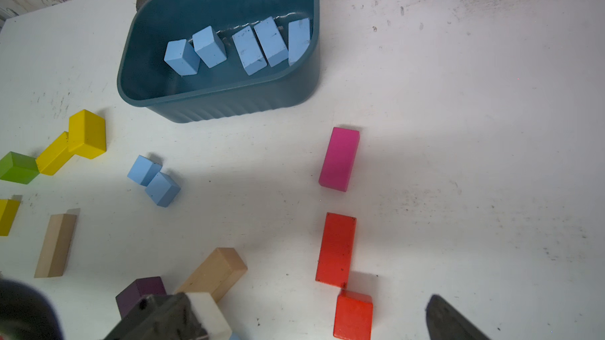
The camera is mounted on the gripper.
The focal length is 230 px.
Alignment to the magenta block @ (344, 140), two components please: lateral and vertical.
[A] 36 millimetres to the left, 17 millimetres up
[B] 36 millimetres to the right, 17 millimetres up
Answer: B
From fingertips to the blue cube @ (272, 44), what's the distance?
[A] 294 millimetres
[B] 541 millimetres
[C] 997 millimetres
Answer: A
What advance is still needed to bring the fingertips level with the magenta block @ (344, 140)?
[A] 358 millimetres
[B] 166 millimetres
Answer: B
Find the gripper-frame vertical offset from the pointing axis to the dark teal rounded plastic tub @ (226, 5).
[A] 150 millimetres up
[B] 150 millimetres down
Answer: A
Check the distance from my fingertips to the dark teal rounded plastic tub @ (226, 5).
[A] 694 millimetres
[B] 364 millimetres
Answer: B
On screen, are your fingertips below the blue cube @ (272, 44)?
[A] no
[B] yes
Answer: B
